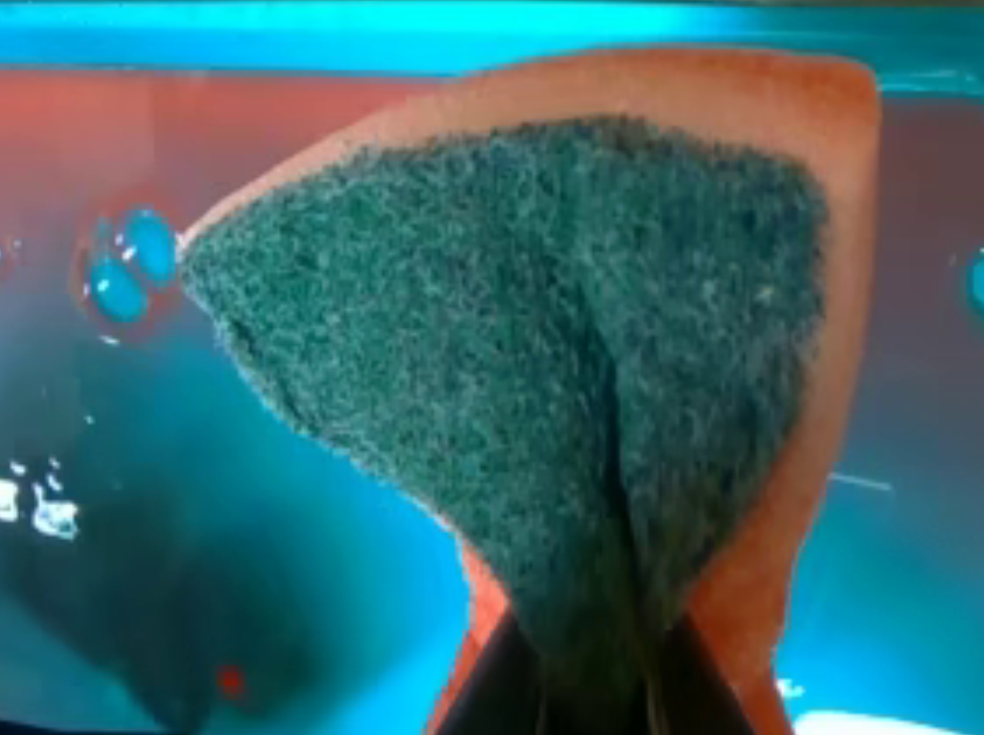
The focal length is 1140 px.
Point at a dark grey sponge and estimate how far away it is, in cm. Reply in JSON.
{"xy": [513, 302], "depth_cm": 8.4}
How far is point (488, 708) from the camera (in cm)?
7.2
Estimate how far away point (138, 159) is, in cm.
25.3
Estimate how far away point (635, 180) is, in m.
0.09
